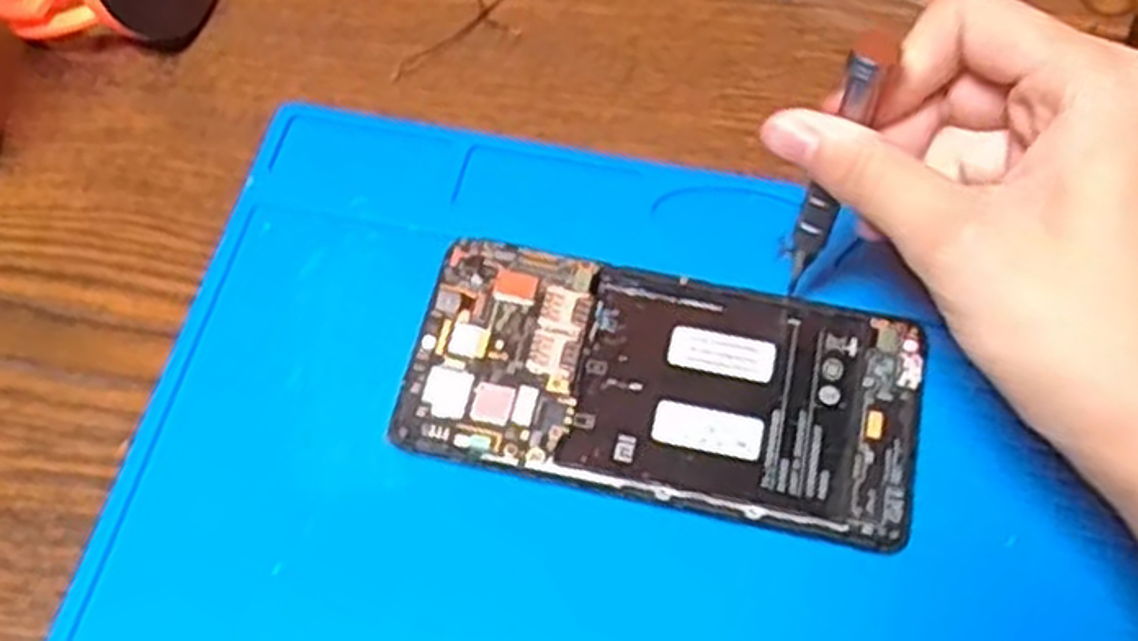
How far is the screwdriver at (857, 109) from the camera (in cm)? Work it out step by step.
Edges: (887, 35), (788, 293)
Real size across the line of sight ≈ 7.2 cm
Size in the image = √((887 - 788)² + (293 - 35)²) = 276 px
Focal length ≈ 1140 px
Distance = focal length · real size / size in the image = 1140 · 7.2 / 276 = 29.7 cm
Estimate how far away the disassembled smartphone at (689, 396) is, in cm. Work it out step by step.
Edges: (418, 335), (916, 441)
Real size across the line of sight ≈ 15.0 cm
Size in the image = √((916 - 418)² + (441 - 335)²) = 509 px
Distance = focal length · real size / size in the image = 1140 · 15.0 / 509 = 33.6 cm
